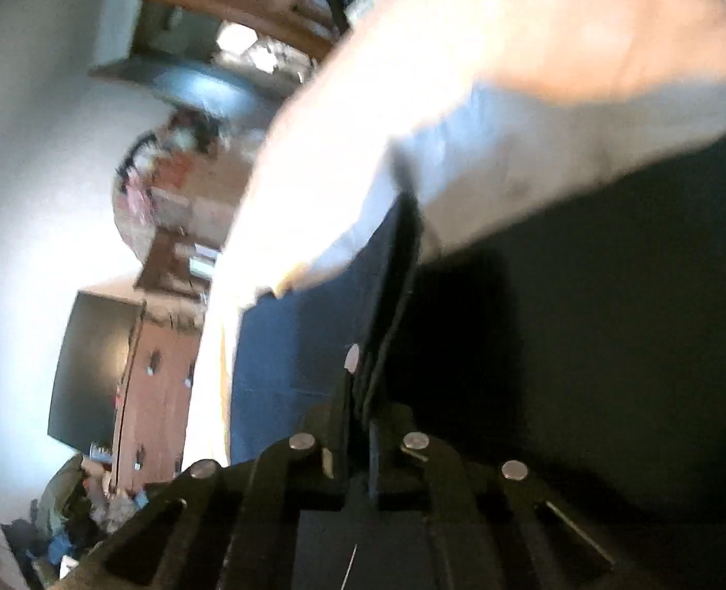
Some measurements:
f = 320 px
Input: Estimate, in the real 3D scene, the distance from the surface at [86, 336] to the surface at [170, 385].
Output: About 24.6 in
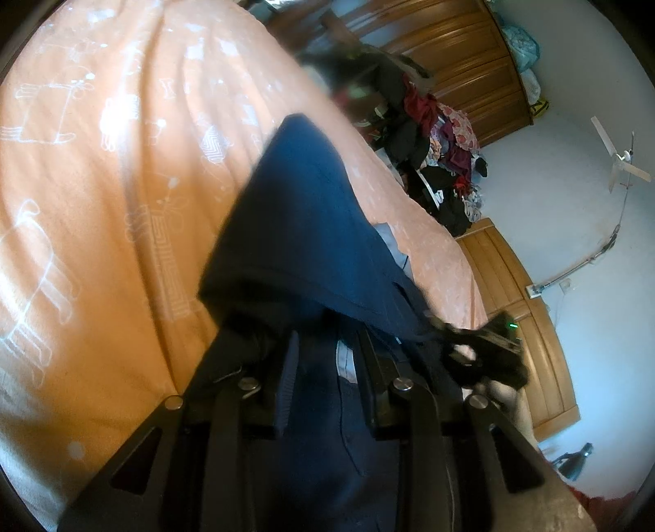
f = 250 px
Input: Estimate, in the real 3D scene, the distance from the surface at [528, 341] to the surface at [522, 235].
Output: About 29.4 in
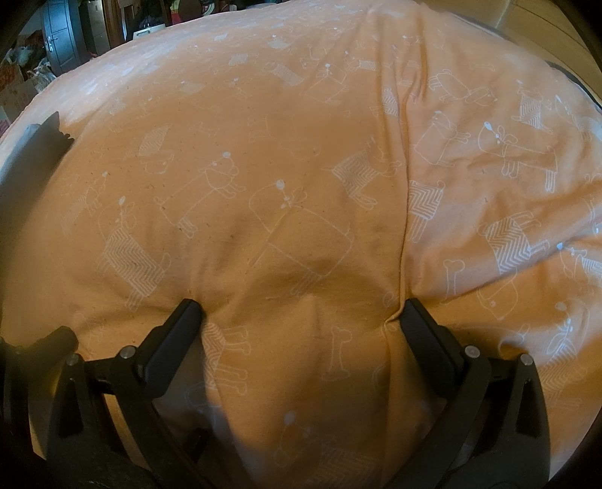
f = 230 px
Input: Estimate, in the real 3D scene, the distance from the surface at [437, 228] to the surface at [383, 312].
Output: About 2.0 in
